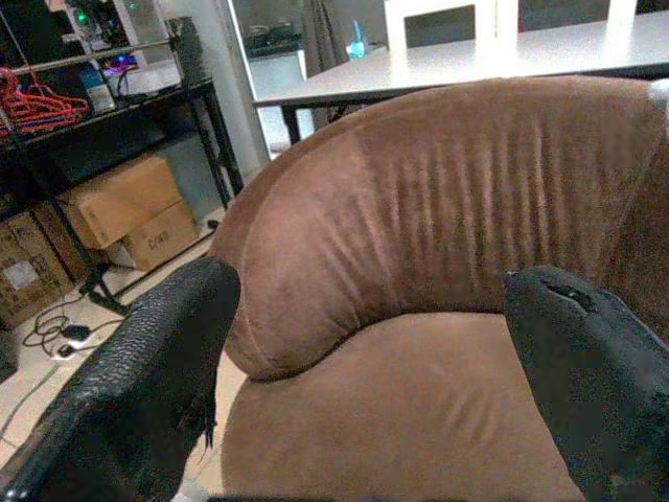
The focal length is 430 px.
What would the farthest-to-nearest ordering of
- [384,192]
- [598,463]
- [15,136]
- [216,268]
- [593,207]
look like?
[15,136], [384,192], [593,207], [216,268], [598,463]

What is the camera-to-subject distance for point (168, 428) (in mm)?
69

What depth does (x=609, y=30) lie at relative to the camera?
3.289 feet

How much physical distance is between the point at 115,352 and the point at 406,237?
2.279ft

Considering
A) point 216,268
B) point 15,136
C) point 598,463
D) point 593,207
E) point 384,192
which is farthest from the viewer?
point 15,136

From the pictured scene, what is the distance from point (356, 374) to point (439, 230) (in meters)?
0.277

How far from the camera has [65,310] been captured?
1.789 metres

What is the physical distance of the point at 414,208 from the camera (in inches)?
28.70

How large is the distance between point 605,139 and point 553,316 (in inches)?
26.13

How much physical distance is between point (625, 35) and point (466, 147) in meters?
0.549

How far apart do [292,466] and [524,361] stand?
53.6 centimetres

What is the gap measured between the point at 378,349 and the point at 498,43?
3.111 ft

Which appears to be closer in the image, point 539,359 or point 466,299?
point 539,359

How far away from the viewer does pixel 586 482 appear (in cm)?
7.3

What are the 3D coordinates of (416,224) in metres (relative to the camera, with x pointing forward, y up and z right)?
(0.733, 0.045, 0.133)

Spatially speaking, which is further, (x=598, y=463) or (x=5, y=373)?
(x=5, y=373)

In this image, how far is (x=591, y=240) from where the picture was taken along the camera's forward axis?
0.642 m

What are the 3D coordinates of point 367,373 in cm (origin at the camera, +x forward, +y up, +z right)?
(67.1, -19.5, 4.4)

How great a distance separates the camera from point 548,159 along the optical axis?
656mm

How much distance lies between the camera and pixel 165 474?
7.2 centimetres

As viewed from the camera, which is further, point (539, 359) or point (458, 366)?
point (458, 366)

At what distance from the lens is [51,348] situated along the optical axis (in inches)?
61.71

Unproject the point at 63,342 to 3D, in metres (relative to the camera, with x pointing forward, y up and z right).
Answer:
(1.576, -0.343, -1.032)
